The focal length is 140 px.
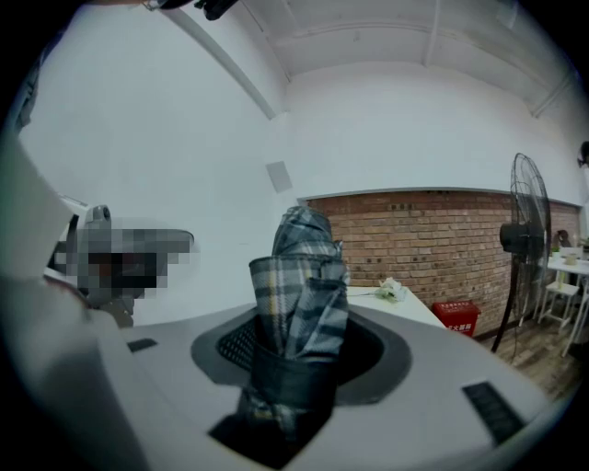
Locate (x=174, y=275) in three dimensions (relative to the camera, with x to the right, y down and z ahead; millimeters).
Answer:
(-438, 146, 390)

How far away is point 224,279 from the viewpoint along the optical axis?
60.7 cm

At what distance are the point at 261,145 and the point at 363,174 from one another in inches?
31.04

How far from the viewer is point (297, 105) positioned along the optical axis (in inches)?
45.07

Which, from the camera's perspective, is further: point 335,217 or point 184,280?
point 335,217

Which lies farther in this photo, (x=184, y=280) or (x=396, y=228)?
(x=396, y=228)

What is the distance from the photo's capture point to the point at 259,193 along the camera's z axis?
907 millimetres

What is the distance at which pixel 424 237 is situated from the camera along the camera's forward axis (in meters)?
0.856

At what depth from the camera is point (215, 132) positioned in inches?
21.68

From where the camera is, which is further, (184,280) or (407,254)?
(407,254)

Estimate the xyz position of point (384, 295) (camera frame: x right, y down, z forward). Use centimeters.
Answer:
(45.4, 31.9, 62.1)

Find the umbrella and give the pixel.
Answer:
(299, 303)

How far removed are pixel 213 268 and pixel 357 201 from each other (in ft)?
3.569

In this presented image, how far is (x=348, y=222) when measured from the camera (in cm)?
108.8

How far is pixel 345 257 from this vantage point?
1.078 metres

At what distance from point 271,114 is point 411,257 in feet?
5.378

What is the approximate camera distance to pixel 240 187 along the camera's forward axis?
73.7 cm

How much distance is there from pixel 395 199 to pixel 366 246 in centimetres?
45.2
